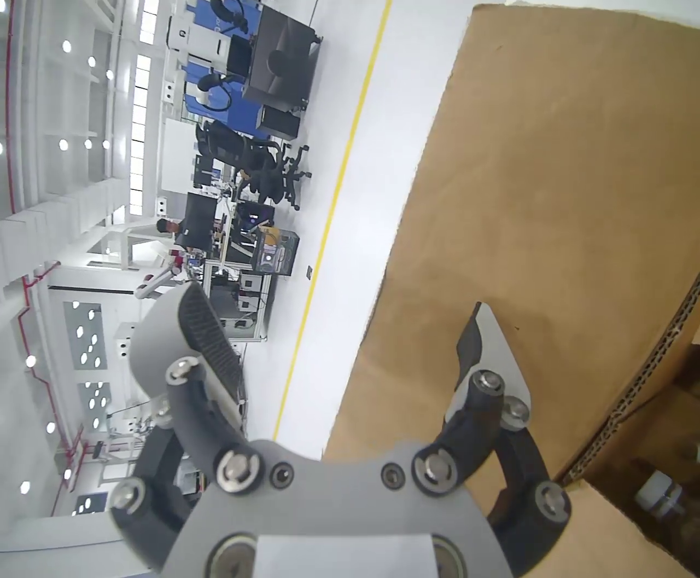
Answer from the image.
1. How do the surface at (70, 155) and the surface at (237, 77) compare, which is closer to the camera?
surface at (237, 77)
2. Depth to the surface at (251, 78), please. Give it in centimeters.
279
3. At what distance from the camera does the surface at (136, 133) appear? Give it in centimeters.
520
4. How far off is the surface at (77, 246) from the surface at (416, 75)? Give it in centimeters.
715
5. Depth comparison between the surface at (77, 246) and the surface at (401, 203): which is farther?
surface at (77, 246)
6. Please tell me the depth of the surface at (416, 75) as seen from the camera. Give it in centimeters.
141
